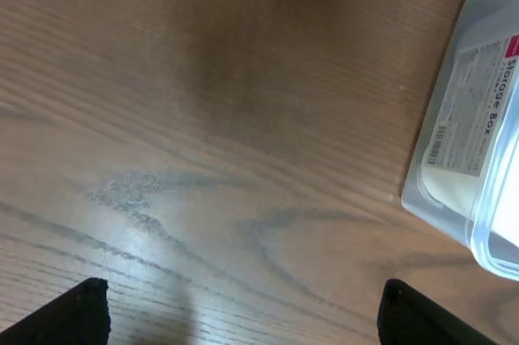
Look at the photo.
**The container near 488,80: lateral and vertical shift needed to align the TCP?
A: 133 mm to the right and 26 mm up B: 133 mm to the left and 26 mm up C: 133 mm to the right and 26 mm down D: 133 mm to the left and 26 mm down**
A

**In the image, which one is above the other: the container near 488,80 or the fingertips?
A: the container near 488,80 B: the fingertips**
A

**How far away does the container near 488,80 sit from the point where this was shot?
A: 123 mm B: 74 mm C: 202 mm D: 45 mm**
C

